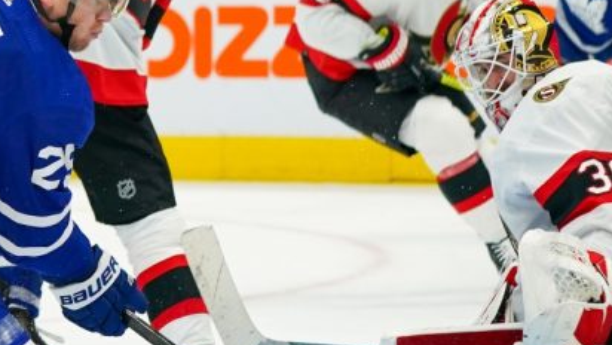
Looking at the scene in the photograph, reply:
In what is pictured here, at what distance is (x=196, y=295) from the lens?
6288mm

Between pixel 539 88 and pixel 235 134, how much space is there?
26.5 feet

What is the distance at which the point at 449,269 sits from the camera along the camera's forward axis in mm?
9456

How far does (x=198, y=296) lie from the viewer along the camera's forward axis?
6296 millimetres

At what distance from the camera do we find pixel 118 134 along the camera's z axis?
6.39m

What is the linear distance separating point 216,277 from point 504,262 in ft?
6.28

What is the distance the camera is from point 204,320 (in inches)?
246

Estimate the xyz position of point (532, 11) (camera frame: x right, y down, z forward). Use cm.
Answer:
(35, -25, 550)

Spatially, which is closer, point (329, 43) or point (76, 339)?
point (76, 339)

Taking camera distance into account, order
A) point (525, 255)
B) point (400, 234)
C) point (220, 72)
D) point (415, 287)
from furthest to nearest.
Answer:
point (220, 72)
point (400, 234)
point (415, 287)
point (525, 255)

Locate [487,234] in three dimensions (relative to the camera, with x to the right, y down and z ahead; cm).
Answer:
(43, 15, 840)

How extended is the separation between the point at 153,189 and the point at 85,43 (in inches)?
53.6

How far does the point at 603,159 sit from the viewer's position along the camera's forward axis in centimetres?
500

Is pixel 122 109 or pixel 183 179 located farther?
pixel 183 179

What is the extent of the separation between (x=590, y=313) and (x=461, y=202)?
356 centimetres

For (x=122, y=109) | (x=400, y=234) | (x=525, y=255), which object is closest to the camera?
(x=525, y=255)

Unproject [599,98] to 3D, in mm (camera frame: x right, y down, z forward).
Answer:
(417, -104, 5076)

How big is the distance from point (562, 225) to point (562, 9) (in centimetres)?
603

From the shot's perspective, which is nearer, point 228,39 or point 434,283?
point 434,283

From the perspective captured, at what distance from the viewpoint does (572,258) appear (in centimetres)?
471

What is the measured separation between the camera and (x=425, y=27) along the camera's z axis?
8.90 meters

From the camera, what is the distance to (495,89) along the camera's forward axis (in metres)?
5.48

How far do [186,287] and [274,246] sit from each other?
157 inches
